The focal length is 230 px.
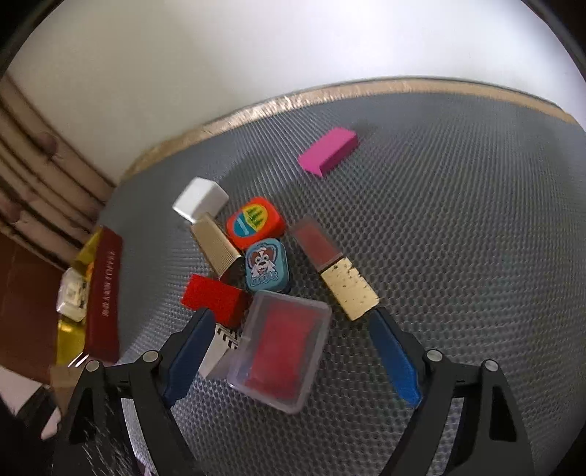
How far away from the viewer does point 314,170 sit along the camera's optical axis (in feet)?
0.644

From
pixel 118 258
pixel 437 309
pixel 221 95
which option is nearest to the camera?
pixel 437 309

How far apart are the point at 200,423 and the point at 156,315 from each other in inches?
4.77

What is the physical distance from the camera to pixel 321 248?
5.65 inches

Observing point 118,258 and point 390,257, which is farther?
point 118,258

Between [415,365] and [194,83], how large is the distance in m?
0.537

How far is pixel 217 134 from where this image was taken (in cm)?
34.1

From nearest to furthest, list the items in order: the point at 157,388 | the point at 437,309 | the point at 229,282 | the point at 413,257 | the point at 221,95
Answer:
the point at 157,388 → the point at 437,309 → the point at 413,257 → the point at 229,282 → the point at 221,95

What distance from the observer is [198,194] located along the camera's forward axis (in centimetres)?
21.4

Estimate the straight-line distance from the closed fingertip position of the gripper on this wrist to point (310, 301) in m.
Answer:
0.012

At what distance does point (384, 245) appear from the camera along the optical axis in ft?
0.476

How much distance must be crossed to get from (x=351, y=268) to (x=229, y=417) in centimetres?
13.8

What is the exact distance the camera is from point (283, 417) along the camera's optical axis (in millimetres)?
116

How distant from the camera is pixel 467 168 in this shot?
0.464ft

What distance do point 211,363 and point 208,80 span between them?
0.482 metres

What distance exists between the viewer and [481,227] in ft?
0.392

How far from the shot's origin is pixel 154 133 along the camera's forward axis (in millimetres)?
470

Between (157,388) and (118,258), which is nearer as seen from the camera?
(157,388)

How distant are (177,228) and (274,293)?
181mm

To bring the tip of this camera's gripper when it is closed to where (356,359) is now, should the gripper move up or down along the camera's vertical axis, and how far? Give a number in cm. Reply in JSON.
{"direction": "down", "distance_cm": 3.0}

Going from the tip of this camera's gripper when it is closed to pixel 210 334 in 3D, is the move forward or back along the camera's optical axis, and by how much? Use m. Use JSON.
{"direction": "back", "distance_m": 0.034}

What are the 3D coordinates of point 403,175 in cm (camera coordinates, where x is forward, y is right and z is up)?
(16.4, 9.2, 6.0)

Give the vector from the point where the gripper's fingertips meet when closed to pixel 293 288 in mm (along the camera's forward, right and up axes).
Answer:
(28, 0, 8)

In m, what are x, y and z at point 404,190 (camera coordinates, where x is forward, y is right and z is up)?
(0.158, 0.088, 0.046)

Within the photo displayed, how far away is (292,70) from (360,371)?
17.50 inches

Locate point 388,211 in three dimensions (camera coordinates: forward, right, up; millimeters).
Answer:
(156, 72, 28)

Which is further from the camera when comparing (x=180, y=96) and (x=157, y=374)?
(x=180, y=96)
